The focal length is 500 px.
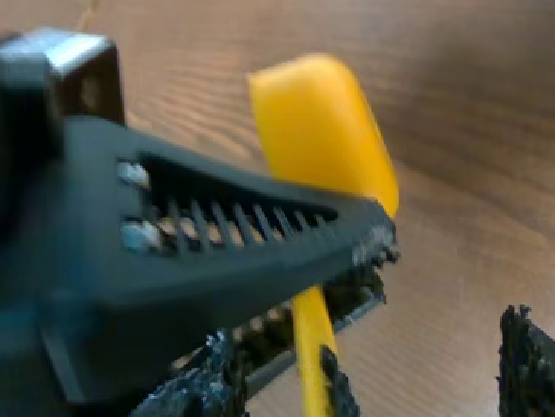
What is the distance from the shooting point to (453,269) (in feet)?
0.743

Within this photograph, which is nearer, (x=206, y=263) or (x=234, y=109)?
(x=206, y=263)

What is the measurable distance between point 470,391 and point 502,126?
0.410 feet

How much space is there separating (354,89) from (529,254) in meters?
0.117

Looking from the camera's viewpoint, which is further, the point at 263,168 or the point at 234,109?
the point at 234,109

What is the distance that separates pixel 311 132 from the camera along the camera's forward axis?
14.0 cm

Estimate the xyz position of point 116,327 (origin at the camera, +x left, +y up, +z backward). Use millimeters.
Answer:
(23, -18, -78)

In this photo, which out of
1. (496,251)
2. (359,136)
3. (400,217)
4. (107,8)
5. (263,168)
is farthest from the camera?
(107,8)

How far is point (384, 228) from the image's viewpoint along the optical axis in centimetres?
11.8

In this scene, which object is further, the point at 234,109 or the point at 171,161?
the point at 234,109

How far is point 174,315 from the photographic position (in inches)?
3.31

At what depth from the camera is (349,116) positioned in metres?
0.138

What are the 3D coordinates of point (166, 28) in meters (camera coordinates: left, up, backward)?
(0.110, 0.184, -0.522)

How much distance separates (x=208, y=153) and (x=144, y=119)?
0.406 feet

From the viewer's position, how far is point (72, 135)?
0.112 meters

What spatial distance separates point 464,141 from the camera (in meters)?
0.241

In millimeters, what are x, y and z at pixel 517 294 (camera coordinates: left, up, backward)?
(-104, -37, -202)

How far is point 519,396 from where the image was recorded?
0.234 ft

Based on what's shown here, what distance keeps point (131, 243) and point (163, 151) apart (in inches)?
1.38

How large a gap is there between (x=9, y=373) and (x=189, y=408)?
0.081 feet

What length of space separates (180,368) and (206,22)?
1.415 ft

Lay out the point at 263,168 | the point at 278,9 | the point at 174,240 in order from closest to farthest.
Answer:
1. the point at 174,240
2. the point at 263,168
3. the point at 278,9

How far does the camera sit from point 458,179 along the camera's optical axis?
0.781ft
